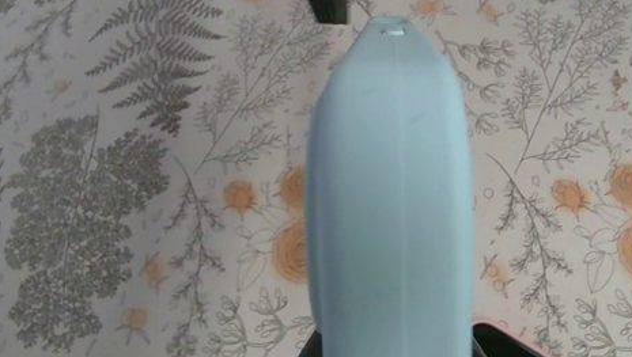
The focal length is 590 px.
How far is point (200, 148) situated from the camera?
396 millimetres

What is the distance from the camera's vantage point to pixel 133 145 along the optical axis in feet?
1.33

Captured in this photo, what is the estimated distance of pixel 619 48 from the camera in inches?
14.71

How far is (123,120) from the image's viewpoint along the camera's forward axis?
1.357 ft

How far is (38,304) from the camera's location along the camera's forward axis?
0.37 metres

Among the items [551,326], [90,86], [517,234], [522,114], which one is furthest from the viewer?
[90,86]

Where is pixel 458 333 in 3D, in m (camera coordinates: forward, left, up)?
(0.048, -0.012, -0.013)

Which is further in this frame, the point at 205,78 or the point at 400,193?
the point at 205,78

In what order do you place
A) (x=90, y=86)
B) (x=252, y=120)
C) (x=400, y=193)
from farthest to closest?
(x=90, y=86) > (x=252, y=120) > (x=400, y=193)

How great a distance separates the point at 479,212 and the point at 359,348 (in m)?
0.32

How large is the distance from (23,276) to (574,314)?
327 millimetres

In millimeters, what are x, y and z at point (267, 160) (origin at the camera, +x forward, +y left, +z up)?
(384, 30, 12)

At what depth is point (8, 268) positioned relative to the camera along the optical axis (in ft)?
1.26

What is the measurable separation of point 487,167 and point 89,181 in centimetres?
25.6

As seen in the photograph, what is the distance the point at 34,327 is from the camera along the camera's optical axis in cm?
36.8

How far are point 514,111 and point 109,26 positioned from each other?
30.0 centimetres

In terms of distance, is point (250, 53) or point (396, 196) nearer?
point (396, 196)

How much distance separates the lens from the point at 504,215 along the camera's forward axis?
0.34 metres

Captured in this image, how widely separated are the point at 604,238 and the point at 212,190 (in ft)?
0.79

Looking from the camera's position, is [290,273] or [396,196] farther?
[290,273]

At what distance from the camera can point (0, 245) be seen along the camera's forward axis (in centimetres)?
39.2

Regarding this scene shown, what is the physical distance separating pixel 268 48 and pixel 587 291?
26.1 cm

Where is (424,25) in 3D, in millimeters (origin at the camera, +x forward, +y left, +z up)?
(405, -77, 109)
